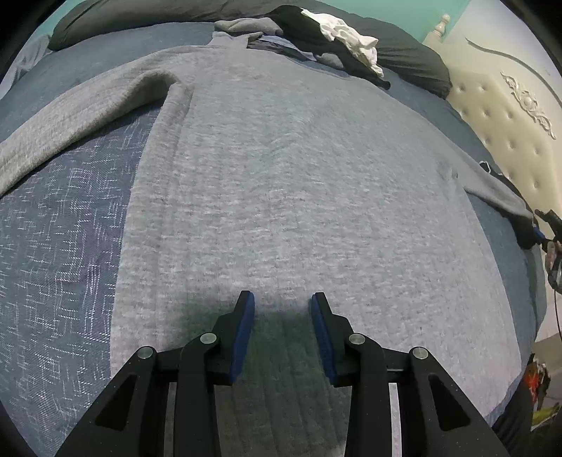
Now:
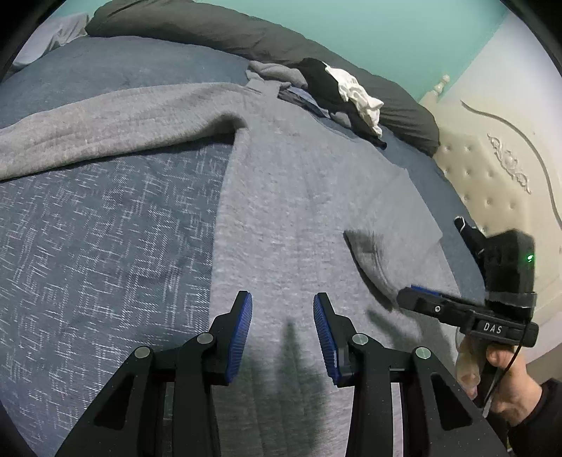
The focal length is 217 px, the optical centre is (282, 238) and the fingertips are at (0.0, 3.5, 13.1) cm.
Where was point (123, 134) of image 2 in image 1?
[56, 136]
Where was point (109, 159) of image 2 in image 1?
[44, 166]
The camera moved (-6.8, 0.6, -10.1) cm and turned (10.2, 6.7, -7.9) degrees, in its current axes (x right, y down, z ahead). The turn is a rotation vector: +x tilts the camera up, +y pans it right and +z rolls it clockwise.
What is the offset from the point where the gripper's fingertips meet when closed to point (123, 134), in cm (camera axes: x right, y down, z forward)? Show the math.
Same point in image 1: (56, 136)
Lens distortion: too large to triangulate
Depth by eye ≈ 16.1 cm
Right of the camera ≈ -16.6 cm
Down from the camera ≈ -10.8 cm
Offset = (right, down, depth) - fingertips = (-16.6, -10.8, 16.1) - (0.0, 3.5, 13.1) = (-16.6, -14.3, 3.0) cm
Between the fingers? no
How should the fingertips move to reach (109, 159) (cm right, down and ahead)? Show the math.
Same point in image 1: (44, 166)
Lens distortion: too large to triangulate
Depth by eye ≈ 15.0 cm
Right of the camera ≈ -16.9 cm
Down from the camera ≈ -7.6 cm
Offset = (right, down, depth) - fingertips = (-16.9, -7.6, 15.0) - (0.0, 3.5, 13.1) = (-16.9, -11.1, 1.9) cm
Between the fingers? no
